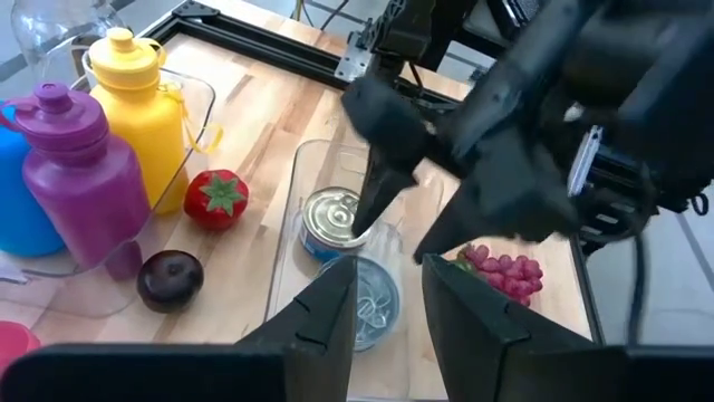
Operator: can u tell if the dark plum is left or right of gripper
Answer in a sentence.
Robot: The dark plum lies to the gripper's left.
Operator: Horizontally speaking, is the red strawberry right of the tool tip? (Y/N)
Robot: N
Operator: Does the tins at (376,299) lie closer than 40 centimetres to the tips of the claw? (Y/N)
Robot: Y
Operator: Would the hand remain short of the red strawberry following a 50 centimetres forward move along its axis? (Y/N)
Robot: N
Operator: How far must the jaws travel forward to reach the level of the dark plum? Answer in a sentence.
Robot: In the gripper's forward direction, the gap from the tips to the dark plum measures 18.1 centimetres.
